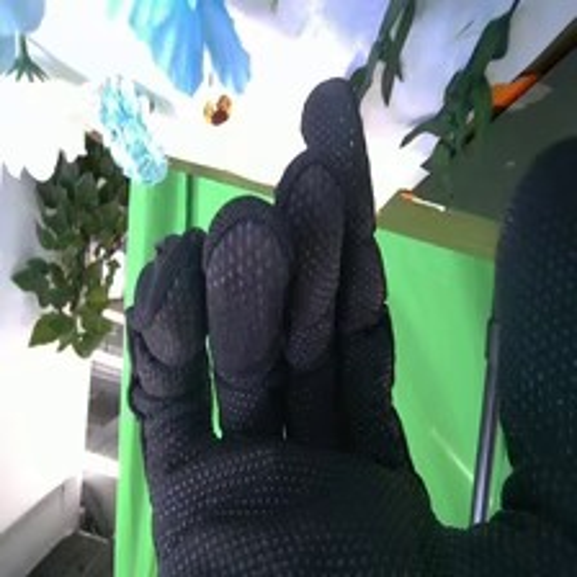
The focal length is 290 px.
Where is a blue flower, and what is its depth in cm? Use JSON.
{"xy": [194, 42], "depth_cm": 7.4}
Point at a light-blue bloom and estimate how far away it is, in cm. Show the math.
Pixel: (130, 130)
Edge pixels: (107, 143), (146, 124)
Span in the image = √((146 - 107)² + (143 - 124)²) = 43 px
Actual span ≈ 2.6 cm
Distance from the camera = focal length × actual span / span in the image = 290 × 2.6 / 43 = 17.5 cm
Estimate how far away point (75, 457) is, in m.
3.254
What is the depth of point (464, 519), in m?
1.162
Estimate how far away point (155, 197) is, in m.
1.279
